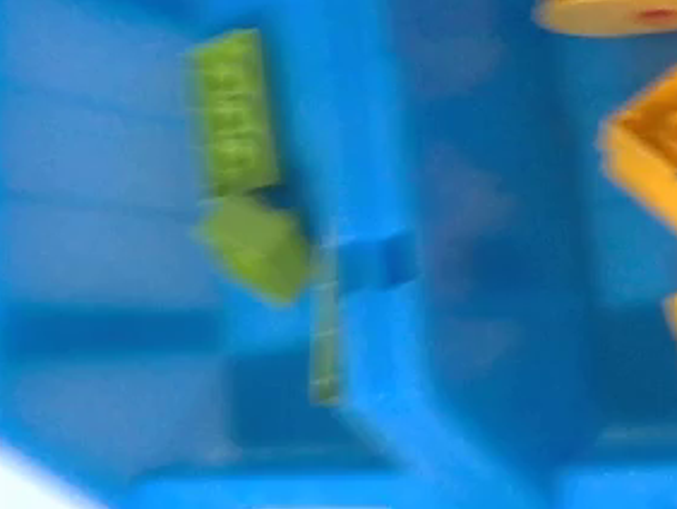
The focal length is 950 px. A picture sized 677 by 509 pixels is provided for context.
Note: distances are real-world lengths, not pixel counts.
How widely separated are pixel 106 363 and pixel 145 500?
0.160ft

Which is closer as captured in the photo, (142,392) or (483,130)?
(483,130)

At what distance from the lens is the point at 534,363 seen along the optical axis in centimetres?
24.7

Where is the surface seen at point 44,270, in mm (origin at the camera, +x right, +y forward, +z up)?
(-99, 312, -5)

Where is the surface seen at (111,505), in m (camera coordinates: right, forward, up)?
(-0.078, 0.322, -0.086)

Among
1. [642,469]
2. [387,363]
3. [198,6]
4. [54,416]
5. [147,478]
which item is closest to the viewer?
[387,363]

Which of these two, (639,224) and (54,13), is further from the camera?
(54,13)

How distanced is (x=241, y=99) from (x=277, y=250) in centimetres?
6.8

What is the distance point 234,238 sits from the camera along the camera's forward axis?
338mm

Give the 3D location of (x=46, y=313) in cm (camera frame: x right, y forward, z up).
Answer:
(-9.7, 31.0, -2.0)

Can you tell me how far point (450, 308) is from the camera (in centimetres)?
21.6

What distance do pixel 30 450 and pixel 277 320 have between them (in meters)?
0.105

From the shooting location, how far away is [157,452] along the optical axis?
0.340 metres

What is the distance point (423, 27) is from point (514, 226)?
5.9cm

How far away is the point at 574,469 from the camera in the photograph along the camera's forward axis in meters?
0.243

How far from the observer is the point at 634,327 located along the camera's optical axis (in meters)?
0.285

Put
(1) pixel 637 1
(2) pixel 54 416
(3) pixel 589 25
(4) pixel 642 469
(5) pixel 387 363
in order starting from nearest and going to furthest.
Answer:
(5) pixel 387 363
(4) pixel 642 469
(1) pixel 637 1
(3) pixel 589 25
(2) pixel 54 416

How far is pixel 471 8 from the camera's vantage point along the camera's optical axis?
0.254 meters

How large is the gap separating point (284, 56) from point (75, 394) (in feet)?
0.497

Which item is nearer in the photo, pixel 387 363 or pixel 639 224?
pixel 387 363

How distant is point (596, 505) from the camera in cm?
23.9

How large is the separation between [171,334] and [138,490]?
0.195 ft

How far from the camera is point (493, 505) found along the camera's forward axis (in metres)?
0.243
